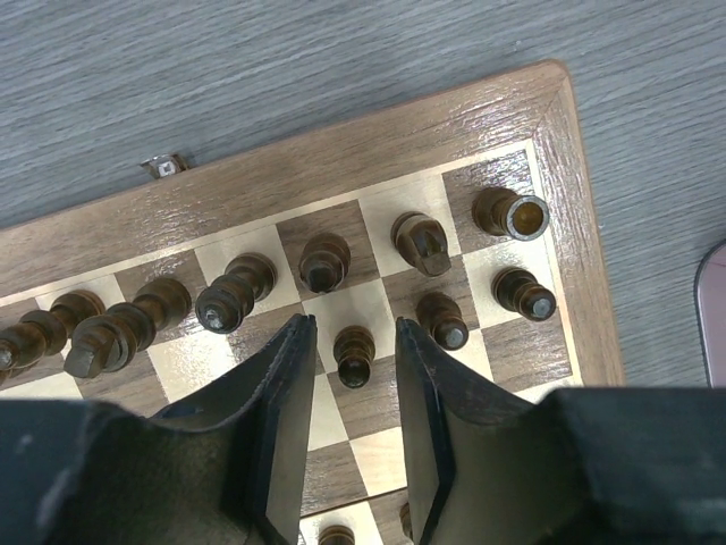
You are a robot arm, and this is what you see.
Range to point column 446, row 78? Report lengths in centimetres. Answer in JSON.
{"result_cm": 17.3}
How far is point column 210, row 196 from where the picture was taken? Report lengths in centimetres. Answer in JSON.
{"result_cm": 15.4}
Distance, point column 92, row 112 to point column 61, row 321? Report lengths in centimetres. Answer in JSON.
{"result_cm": 8.3}
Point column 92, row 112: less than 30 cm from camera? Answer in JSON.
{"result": true}
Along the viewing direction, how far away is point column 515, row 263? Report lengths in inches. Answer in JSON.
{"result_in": 6.4}
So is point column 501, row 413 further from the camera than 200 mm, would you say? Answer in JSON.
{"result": false}
